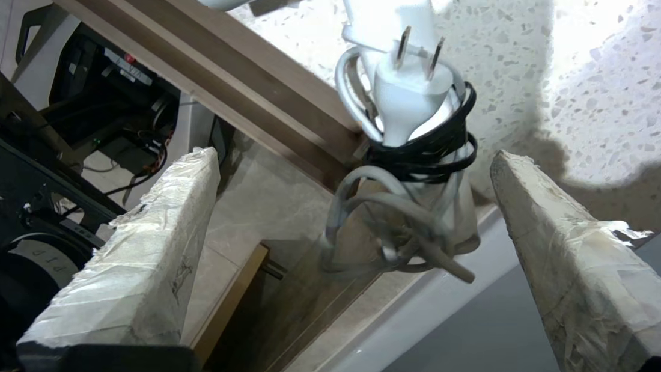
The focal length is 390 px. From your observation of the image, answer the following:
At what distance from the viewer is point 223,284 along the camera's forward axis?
1535 mm

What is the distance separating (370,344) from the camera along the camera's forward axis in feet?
2.105

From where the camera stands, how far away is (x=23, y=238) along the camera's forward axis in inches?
12.92

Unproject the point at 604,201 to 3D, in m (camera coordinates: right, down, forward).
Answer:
(0.153, 0.009, 0.217)

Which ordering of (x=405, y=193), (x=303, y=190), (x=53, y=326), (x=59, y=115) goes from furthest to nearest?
(x=303, y=190) → (x=59, y=115) → (x=405, y=193) → (x=53, y=326)

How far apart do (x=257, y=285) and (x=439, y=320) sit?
3.129 ft

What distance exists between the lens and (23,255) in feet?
0.986

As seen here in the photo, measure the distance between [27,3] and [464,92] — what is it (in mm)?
1504

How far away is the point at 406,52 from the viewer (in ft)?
0.500

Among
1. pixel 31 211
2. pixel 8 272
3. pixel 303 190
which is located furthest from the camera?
pixel 303 190

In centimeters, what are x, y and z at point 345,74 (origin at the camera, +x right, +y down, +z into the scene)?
(0.7, -5.5, 18.9)

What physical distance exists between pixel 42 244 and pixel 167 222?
1.030ft

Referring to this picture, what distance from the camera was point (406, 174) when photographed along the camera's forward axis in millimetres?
183

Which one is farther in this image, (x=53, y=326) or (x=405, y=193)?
(x=405, y=193)

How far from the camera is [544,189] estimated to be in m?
0.102

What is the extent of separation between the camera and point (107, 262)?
7.8cm

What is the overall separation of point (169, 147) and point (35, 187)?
68.8 centimetres

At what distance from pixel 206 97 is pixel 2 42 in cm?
106.1

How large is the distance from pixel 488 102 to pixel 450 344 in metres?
0.511

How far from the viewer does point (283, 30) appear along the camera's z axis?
20.9 cm

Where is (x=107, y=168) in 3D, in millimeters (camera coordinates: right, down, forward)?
(-805, -64, 1376)

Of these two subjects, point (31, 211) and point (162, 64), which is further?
point (162, 64)

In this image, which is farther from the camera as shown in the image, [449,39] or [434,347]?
[434,347]
